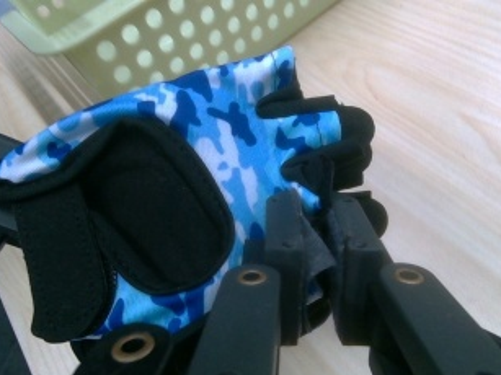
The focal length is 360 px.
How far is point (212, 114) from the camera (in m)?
0.092
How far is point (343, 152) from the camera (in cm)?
9.6
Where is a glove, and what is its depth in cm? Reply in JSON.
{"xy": [137, 186], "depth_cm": 8.8}
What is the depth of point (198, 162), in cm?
8.8
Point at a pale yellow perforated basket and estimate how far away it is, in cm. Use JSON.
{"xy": [133, 43], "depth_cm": 18.3}
